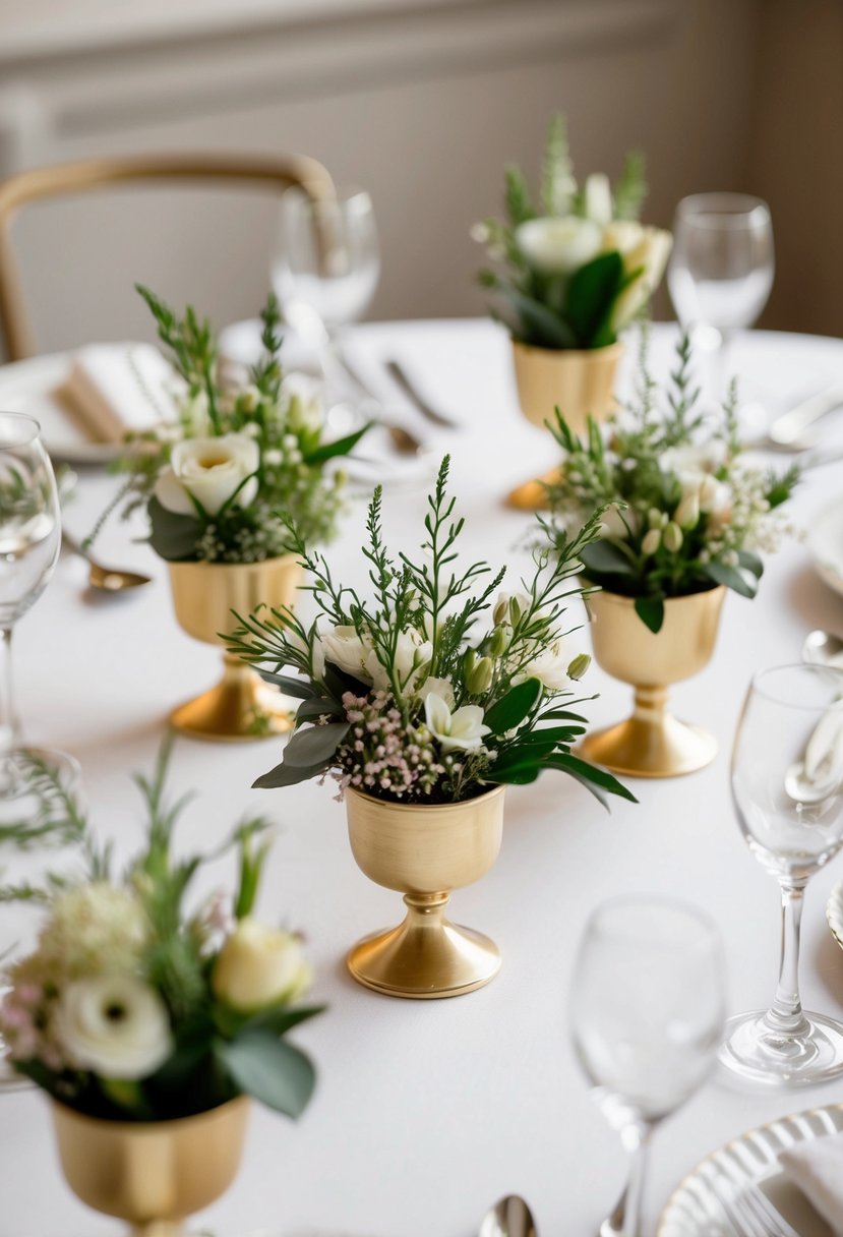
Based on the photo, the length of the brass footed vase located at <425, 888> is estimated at 0.1 m.
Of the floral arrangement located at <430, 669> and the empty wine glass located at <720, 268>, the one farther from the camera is the empty wine glass.
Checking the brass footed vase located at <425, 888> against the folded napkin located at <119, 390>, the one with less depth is the brass footed vase.
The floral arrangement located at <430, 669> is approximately 0.2 m in width.
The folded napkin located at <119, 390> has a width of 0.1 m.
